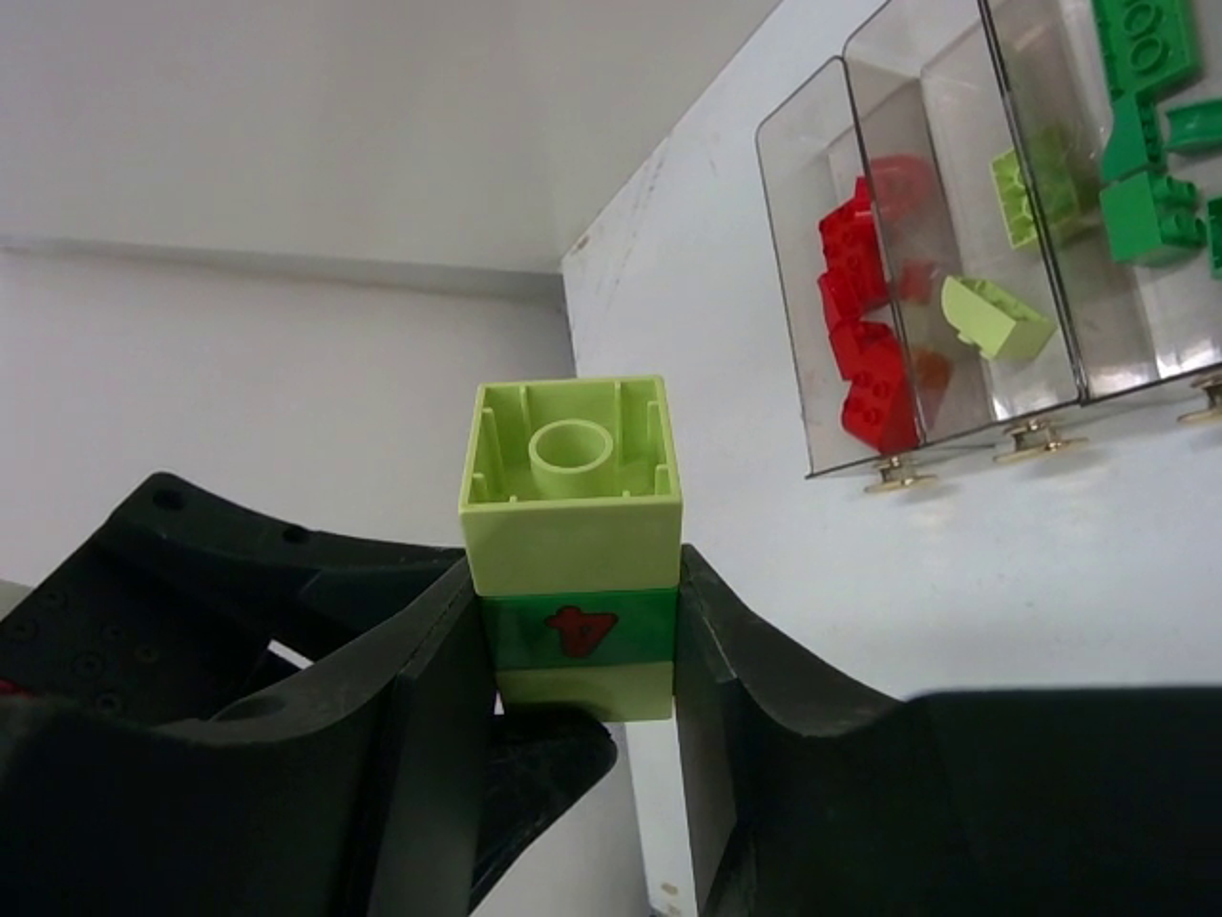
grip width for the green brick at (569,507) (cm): 3.2
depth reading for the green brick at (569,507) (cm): 10.9
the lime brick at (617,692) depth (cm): 13.6
